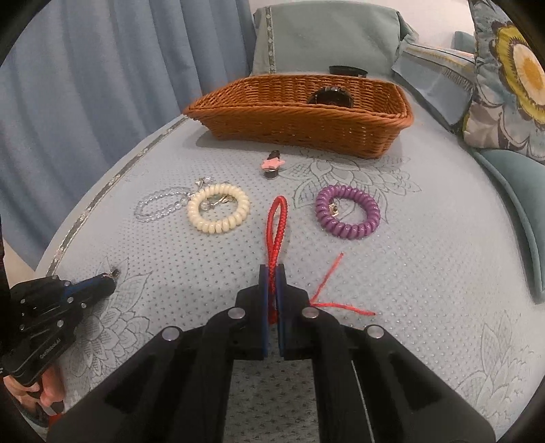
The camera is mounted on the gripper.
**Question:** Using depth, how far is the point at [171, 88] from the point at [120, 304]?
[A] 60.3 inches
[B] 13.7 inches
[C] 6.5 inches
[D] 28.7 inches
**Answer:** D

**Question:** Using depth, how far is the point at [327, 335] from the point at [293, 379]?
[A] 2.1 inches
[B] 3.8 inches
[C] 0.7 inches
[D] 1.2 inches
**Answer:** A

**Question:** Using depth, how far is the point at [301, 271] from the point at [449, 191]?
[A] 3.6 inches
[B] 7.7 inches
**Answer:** B

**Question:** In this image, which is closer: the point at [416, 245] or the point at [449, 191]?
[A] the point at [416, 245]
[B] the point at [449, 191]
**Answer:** A

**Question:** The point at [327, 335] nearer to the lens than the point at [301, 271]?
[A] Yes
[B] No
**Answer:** A

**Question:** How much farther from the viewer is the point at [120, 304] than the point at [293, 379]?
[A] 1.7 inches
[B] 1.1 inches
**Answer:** A

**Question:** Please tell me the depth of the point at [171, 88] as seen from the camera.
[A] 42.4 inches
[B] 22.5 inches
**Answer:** B

